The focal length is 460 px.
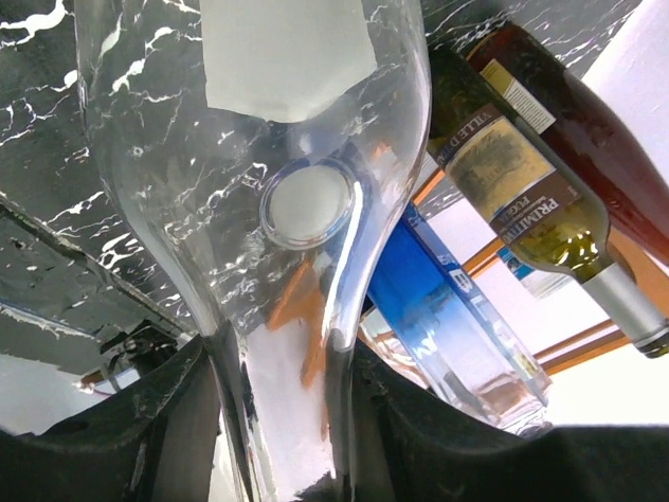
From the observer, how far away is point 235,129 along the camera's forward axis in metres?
0.095

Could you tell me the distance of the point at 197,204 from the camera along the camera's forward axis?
9.6 cm

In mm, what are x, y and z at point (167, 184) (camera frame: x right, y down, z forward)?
(-36, -14, 95)

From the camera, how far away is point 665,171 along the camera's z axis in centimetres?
76.1

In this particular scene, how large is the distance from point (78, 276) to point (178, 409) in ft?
1.191

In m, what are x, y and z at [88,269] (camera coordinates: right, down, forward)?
(-0.210, 0.016, 0.369)

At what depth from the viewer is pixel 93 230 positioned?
1.072 ft

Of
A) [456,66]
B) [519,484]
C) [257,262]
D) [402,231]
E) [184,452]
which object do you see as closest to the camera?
[519,484]

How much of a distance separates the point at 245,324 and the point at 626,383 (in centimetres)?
97.0

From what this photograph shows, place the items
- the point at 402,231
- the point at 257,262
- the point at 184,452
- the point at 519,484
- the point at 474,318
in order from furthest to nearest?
1. the point at 402,231
2. the point at 474,318
3. the point at 257,262
4. the point at 184,452
5. the point at 519,484

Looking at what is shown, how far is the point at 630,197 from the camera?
1.328 feet

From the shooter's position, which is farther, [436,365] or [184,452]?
[436,365]

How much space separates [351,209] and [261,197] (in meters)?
0.021

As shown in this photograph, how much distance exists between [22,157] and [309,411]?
226mm

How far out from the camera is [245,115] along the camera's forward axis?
0.095 m

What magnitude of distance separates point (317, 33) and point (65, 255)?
31.7 cm

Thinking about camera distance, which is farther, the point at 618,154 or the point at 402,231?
the point at 618,154

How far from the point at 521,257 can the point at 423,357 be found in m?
0.114

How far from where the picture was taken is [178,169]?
0.310 feet

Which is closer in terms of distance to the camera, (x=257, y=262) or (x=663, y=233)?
(x=257, y=262)

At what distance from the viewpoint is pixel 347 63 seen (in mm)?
102

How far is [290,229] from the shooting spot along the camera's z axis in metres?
0.102

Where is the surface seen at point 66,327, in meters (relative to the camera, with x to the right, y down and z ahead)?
(-0.267, 0.076, 0.426)
